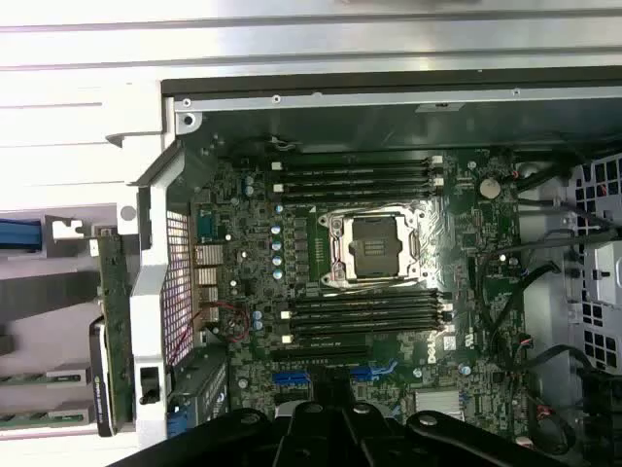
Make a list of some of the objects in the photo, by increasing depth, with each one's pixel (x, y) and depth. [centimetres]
1. blue plastic part: [177, 422], 23.2 cm
2. green expansion card: [110, 337], 29.4 cm
3. green expansion card: [69, 413], 34.3 cm
4. green expansion card: [71, 375], 34.3 cm
5. blue plastic part: [362, 374], 35.4 cm
6. green computer motherboard: [365, 263], 35.9 cm

